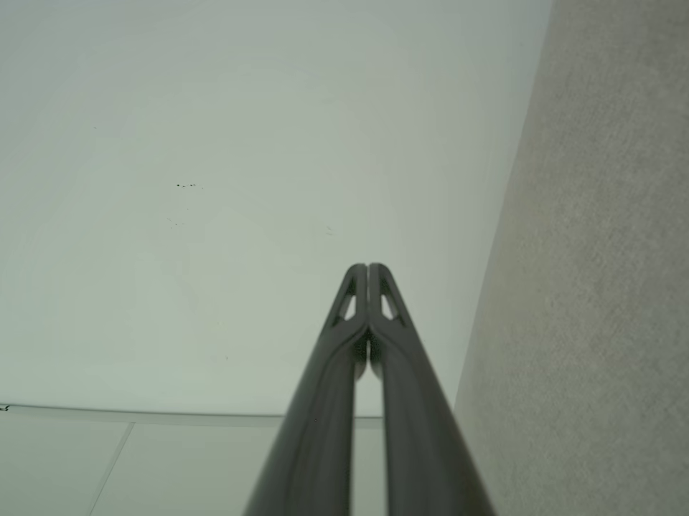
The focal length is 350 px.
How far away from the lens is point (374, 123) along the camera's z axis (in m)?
0.557

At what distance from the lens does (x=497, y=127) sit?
0.535m

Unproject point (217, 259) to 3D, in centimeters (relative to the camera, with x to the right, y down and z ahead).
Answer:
(-26.1, 0.3, 73.6)

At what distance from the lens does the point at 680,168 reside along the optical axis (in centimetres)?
15.2

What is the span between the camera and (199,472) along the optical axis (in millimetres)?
817

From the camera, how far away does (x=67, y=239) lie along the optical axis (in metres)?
0.724

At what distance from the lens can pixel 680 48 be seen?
152 mm

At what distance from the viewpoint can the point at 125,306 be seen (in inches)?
32.37

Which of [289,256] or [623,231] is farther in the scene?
[289,256]

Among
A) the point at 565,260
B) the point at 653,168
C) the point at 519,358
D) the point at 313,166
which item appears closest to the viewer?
the point at 653,168

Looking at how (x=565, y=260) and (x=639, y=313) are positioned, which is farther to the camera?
(x=565, y=260)

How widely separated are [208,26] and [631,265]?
579 millimetres

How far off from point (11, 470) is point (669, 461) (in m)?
1.190

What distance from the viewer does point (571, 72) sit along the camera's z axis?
25.5 centimetres

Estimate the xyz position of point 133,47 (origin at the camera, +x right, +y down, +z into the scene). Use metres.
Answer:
(-0.312, -0.311, 0.518)

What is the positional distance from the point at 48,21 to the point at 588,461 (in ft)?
2.655

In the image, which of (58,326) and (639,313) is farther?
(58,326)

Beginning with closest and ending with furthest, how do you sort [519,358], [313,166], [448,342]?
[519,358]
[313,166]
[448,342]

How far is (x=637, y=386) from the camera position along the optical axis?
17.7 cm

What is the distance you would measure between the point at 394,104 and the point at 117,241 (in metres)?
0.598

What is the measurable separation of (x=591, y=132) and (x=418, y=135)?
355mm

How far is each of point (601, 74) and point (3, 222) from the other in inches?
38.56

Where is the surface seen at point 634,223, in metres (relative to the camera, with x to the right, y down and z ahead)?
(0.159, -0.019, 0.182)
